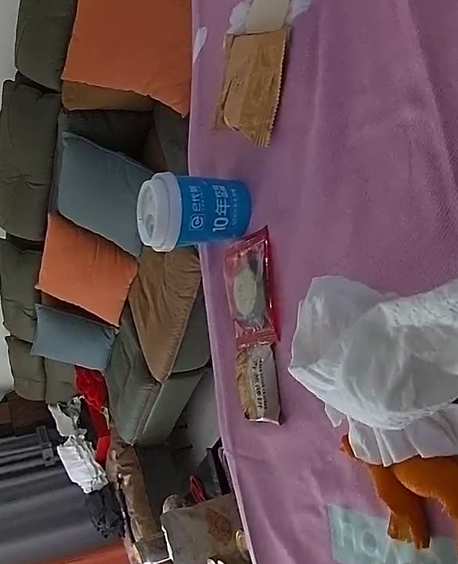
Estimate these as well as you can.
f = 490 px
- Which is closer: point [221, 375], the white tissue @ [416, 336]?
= white tissue @ [416, 336]
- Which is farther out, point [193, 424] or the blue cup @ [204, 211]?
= point [193, 424]
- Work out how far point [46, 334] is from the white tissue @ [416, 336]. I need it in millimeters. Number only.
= 2316
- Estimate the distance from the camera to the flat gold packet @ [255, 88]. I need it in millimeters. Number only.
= 337
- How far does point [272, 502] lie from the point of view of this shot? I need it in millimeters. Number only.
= 368
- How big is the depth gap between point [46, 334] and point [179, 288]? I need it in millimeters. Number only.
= 793
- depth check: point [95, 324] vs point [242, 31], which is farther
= point [95, 324]
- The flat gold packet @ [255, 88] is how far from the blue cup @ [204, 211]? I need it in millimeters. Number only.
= 98
